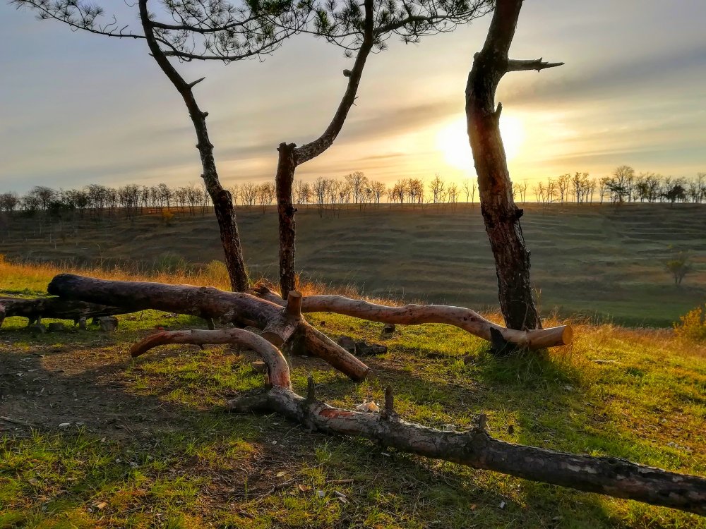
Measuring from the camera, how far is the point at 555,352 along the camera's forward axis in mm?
5910

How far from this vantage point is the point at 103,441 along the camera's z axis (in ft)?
10.7

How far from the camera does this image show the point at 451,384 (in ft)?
17.4

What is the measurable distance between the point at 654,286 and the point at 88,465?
67.0 meters

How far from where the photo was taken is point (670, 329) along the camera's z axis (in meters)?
34.4

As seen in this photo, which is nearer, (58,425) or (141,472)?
(141,472)

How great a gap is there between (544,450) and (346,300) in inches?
191

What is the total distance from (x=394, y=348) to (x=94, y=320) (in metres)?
4.87

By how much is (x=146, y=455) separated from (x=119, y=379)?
2.07 m

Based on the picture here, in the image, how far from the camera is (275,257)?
2766 inches

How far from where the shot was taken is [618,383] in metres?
5.58

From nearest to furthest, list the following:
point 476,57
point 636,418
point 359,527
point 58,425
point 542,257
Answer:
1. point 359,527
2. point 58,425
3. point 636,418
4. point 476,57
5. point 542,257

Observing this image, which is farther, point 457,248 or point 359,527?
point 457,248

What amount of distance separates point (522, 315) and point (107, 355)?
5.45 m

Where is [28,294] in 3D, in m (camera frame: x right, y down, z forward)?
(-7.13, 0.66, 10.06)

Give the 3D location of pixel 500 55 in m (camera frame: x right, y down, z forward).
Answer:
(2.01, -2.85, 6.24)

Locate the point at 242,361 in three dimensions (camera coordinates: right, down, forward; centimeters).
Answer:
(-138, 121, 571)

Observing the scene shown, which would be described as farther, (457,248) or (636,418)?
(457,248)

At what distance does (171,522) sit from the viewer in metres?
2.39

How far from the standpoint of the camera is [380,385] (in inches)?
202

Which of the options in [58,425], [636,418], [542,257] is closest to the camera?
[58,425]

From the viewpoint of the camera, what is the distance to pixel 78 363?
533cm

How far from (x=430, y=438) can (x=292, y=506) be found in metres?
1.06
